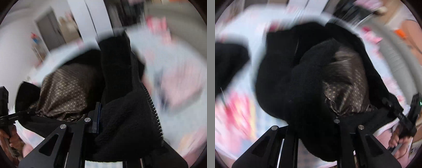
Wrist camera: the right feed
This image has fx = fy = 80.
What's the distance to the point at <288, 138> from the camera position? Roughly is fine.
6 cm.
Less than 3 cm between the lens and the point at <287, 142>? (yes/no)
No.
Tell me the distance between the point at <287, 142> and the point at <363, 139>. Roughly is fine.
7 cm.
